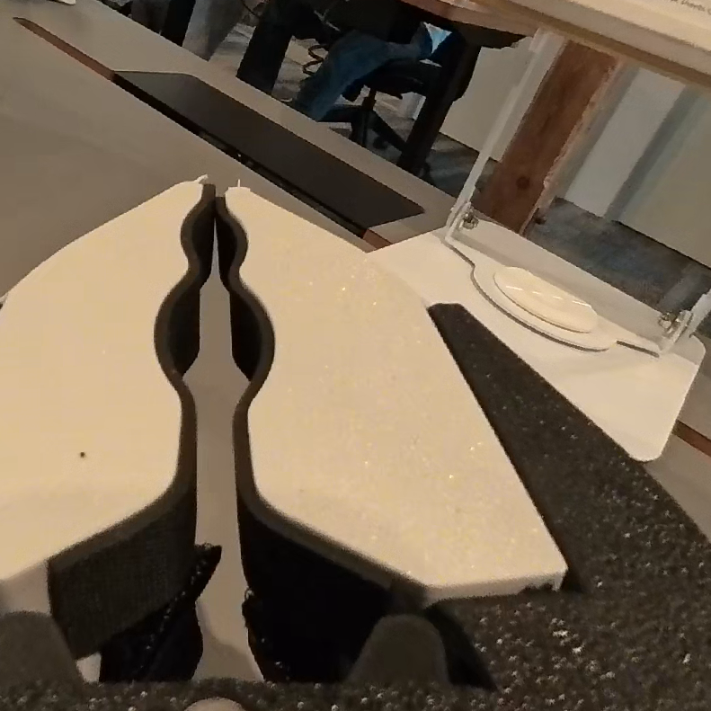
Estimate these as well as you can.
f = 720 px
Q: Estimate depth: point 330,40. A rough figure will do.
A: The picture puts point 330,40 at a depth of 2566 millimeters.
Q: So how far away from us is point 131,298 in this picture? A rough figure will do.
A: Looking through the camera, point 131,298 is about 92 millimeters away.
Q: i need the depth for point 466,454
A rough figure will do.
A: From the lens, point 466,454 is about 80 millimeters away.
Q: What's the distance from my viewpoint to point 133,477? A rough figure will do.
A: Point 133,477 appears at a camera distance of 71 millimeters.
